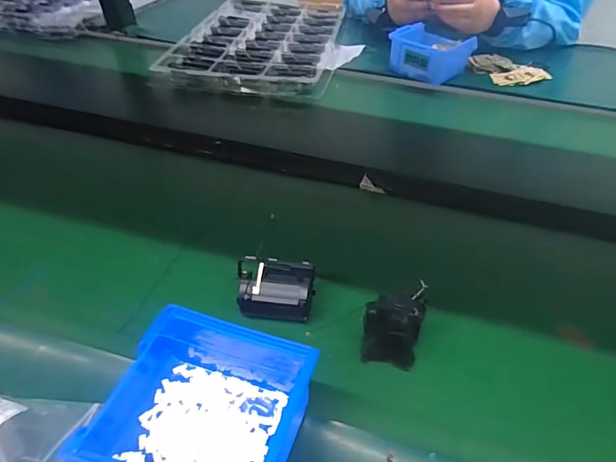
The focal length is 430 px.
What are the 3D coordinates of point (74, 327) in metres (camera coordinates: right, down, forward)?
(-0.223, 0.094, 0.433)

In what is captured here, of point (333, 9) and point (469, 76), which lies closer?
point (469, 76)

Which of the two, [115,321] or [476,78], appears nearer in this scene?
[115,321]

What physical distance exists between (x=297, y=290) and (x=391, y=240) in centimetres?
23.3

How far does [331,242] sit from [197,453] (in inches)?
12.45

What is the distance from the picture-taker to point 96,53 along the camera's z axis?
971 millimetres

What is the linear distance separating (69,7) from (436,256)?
0.98 m

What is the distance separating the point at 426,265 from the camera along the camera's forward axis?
22.42 inches

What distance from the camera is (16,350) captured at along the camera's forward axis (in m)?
0.38

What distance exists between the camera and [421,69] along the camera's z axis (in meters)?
0.75

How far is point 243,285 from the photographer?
0.39 m

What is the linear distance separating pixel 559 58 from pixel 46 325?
1045mm

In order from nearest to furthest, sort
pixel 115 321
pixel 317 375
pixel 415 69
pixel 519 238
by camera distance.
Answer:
pixel 317 375, pixel 115 321, pixel 519 238, pixel 415 69

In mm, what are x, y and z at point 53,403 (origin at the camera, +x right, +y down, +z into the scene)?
(-190, 130, 340)

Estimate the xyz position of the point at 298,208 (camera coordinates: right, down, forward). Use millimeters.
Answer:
(-10, -29, 544)

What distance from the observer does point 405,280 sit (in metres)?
0.57

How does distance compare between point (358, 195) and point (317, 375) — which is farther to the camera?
point (358, 195)

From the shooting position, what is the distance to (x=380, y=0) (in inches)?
37.10

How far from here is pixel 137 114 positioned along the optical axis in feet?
3.37

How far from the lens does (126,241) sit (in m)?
0.48

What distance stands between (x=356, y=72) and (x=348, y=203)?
1.183 ft

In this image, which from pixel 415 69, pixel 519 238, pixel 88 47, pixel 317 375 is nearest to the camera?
pixel 317 375

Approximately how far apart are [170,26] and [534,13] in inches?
32.11
